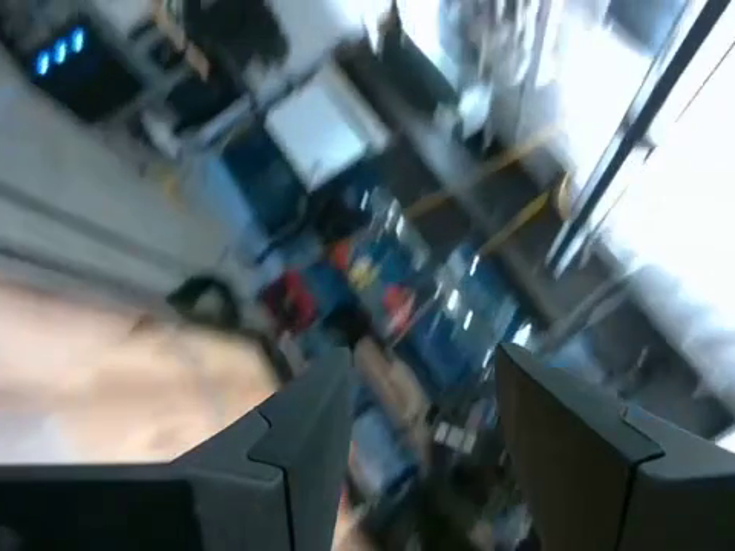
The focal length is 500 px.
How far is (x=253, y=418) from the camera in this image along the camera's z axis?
2.80 inches

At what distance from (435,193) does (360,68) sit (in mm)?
1336

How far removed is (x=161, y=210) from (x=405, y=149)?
209.8 centimetres

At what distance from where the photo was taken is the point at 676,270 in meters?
3.524

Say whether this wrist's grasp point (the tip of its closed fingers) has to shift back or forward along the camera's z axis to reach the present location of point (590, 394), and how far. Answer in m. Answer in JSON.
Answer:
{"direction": "back", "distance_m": 0.032}

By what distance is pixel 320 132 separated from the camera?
4.447m

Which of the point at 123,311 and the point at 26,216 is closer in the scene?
the point at 123,311

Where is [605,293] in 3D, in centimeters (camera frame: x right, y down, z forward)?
(201.0, 14.9, 413.0)

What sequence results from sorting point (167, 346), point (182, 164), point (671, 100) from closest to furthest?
point (167, 346), point (671, 100), point (182, 164)

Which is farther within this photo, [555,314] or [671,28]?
[555,314]

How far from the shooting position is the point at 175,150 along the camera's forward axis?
14.269 feet

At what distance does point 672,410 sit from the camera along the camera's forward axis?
3949 millimetres

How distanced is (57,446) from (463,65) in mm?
4568

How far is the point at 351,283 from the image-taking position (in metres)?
4.097

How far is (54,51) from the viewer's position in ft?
9.460

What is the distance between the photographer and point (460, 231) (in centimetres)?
431.1

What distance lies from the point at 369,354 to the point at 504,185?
2767 millimetres

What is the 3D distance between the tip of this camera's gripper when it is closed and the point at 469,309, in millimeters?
4195

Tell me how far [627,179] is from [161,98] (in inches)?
137.85

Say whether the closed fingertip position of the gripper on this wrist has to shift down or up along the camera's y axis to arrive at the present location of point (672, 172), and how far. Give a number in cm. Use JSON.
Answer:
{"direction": "up", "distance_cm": 64.8}

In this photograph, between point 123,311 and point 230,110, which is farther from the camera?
point 230,110

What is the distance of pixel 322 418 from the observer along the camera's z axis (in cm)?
7.2

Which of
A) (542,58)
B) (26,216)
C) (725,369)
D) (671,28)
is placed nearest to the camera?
(26,216)

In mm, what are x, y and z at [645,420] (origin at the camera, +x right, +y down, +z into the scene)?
(39, 20, 68)

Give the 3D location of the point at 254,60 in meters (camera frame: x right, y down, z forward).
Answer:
(-0.979, -1.875, 4.342)

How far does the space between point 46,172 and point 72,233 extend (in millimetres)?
395

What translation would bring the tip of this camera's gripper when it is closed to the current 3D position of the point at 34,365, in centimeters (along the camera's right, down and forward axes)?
(-25.0, 4.4, 24.5)
